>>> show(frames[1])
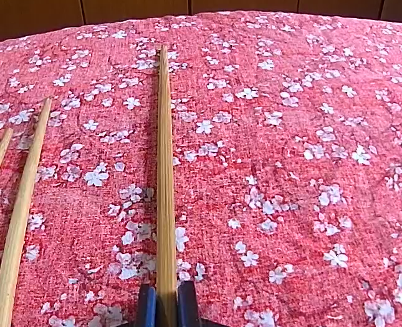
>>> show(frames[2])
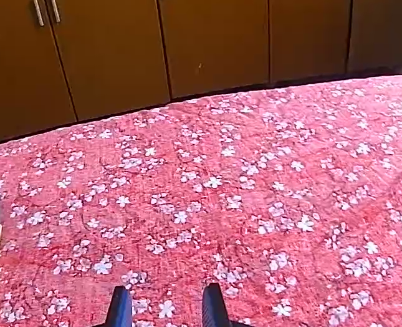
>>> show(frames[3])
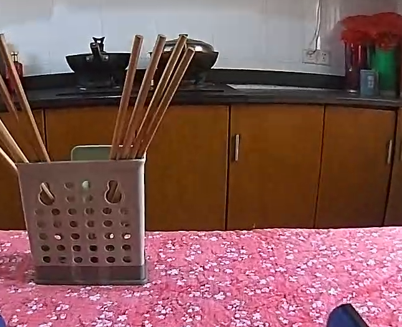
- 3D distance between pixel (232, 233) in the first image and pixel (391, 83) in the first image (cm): 17.6
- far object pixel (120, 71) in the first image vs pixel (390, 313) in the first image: pixel (120, 71) in the first image
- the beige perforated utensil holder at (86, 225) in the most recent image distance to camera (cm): 39.6
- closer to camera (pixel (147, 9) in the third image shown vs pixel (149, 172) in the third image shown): pixel (149, 172) in the third image shown
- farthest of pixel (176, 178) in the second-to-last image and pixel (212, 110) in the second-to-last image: pixel (212, 110) in the second-to-last image
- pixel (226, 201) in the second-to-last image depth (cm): 26.8
